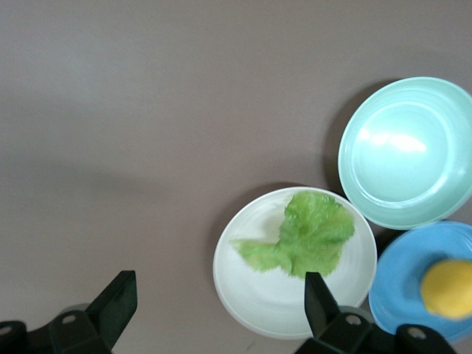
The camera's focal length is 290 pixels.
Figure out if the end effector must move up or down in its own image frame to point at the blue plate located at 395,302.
down

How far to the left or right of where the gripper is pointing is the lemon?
0.287 m to the right

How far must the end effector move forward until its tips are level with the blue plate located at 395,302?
0.250 m

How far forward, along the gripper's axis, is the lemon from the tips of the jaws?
0.206 m

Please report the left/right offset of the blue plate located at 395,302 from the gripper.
0.246 m to the right

